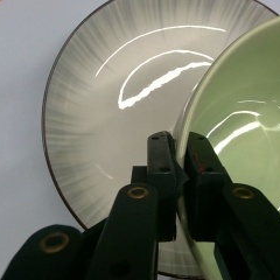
| the grey plate at [103, 117] depth | 16.9 cm |
| pixel [185, 77] camera distance | 17.9 cm |
| Euclidean the grey plate at [103, 117]–pixel [185, 77] | 6.4 cm |
| camera-to-pixel [203, 176] distance | 7.5 cm |
| lens-to-pixel [46, 186] distance | 16.7 cm |
| pixel [69, 43] distance from lens | 15.2 cm |
| pixel [105, 108] depth | 17.0 cm |
